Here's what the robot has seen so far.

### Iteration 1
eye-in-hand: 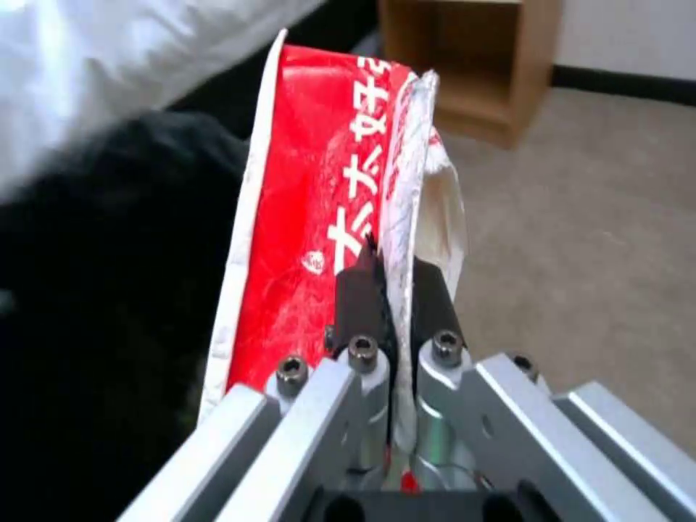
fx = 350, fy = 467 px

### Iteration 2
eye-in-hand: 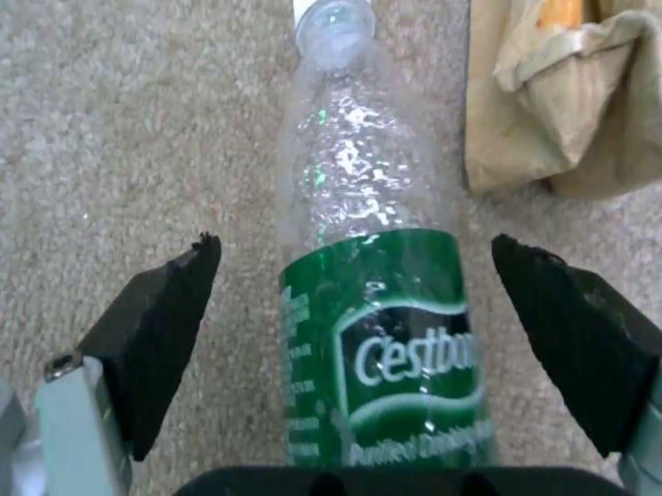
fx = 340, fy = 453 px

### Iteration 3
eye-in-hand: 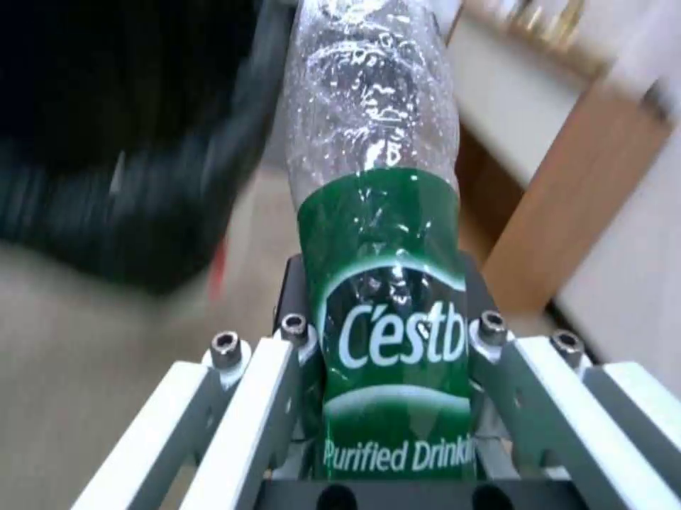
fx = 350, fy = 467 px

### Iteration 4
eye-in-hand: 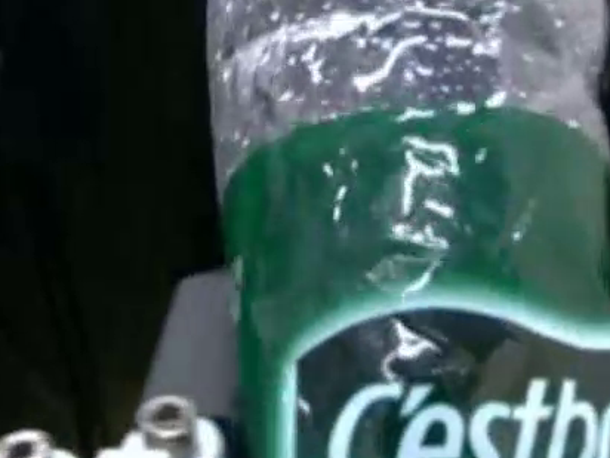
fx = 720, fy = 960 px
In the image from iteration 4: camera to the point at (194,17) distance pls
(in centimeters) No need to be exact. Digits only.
19

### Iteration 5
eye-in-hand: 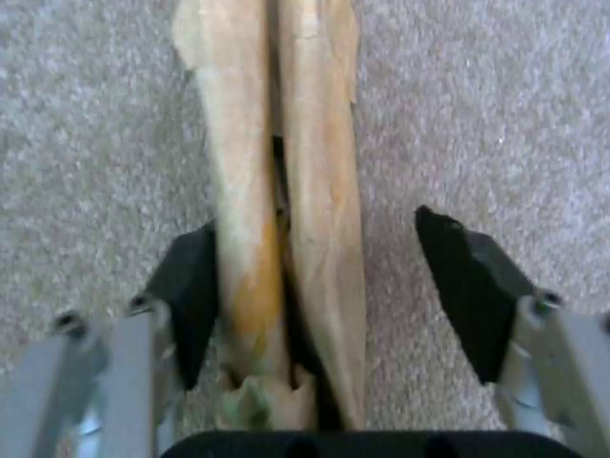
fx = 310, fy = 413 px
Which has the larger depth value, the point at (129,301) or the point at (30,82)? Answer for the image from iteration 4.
point at (129,301)
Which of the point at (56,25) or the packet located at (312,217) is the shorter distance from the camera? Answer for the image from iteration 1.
packet located at (312,217)
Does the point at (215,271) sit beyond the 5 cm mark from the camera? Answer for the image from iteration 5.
yes
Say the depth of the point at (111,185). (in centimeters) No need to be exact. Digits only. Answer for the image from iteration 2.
15
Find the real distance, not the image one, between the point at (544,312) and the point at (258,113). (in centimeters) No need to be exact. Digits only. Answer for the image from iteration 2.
13
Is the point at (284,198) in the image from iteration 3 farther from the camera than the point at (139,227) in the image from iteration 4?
yes
